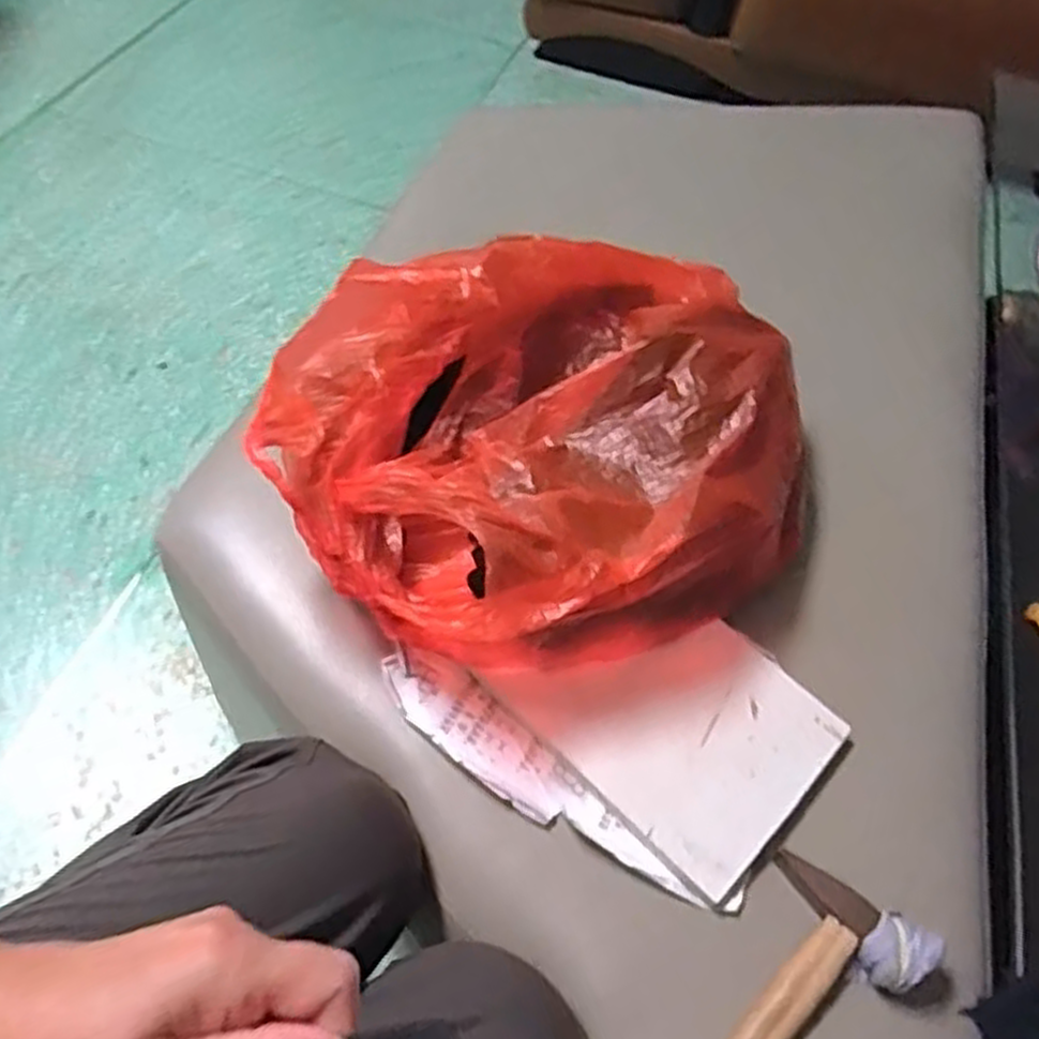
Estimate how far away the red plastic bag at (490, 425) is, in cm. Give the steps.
Edges: (242, 446), (804, 446)
Physical size ≈ 41.3 cm
Size in the image = 804 − 242 = 562 px
Focal length ≈ 850 px
Distance = focal length × physical size / size in the image = 850 × 41.3 / 562 = 62.5 cm
